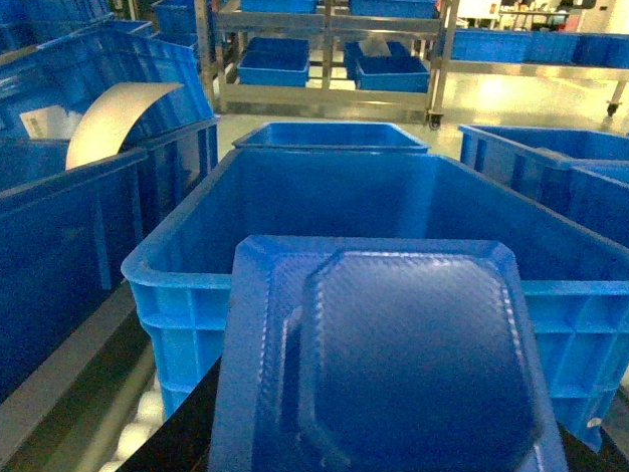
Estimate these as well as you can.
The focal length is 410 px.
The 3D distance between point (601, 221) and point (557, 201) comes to 0.102 meters.
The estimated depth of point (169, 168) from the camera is 0.723 meters.
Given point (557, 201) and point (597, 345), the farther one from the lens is point (557, 201).
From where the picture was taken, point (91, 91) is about 0.612 meters away.
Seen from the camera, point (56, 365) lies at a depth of 0.356 meters.
